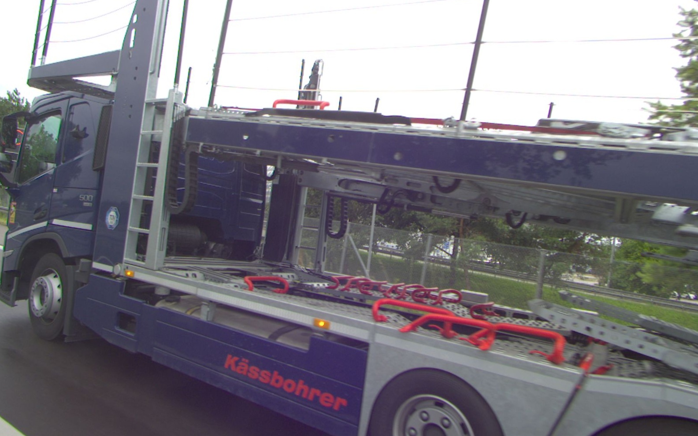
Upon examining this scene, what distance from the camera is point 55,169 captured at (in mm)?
4782

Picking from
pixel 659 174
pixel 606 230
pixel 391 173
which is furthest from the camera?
pixel 606 230

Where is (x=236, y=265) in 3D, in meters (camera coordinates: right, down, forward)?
(-1.45, 0.60, 5.58)

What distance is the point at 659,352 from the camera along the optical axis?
10.7 feet

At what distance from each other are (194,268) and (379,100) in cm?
200

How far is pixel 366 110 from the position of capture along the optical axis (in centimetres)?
276

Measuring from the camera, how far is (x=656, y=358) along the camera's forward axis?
3.70 metres

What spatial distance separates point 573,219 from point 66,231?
5072mm

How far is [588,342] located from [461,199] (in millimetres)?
1863

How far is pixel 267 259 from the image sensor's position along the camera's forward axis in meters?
5.55

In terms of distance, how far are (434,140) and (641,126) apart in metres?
0.98

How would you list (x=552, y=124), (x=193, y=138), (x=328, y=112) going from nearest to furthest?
(x=552, y=124)
(x=328, y=112)
(x=193, y=138)

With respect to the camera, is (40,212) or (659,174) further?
(40,212)

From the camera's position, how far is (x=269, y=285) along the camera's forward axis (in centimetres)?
432

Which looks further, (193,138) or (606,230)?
(606,230)

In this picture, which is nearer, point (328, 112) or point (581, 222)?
point (328, 112)

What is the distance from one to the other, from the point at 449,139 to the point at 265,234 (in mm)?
3403

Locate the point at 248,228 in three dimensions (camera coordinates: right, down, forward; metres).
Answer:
(-1.22, 0.13, 5.30)

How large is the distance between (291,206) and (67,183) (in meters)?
2.48

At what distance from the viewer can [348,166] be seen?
9.39 feet

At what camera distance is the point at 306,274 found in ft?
18.1

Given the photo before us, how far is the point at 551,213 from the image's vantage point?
4414 mm

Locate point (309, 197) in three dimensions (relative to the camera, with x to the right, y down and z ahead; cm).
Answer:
(-52, -25, 573)
